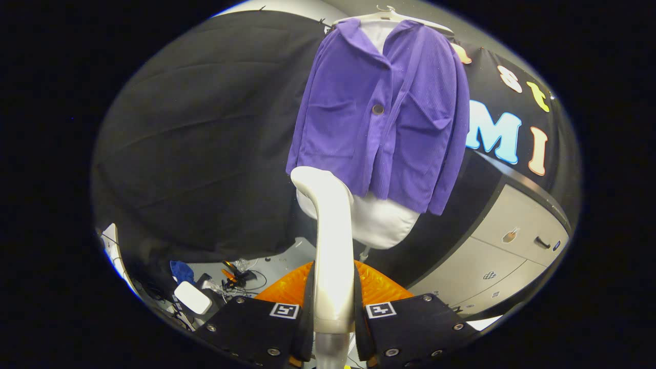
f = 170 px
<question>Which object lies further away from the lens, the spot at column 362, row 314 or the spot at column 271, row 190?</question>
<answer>The spot at column 271, row 190 is the farther one.</answer>
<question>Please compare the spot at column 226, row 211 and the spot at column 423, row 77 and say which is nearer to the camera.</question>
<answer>Closer: the spot at column 423, row 77</answer>
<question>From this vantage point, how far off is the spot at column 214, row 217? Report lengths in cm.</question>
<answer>Its depth is about 84.3 centimeters.</answer>
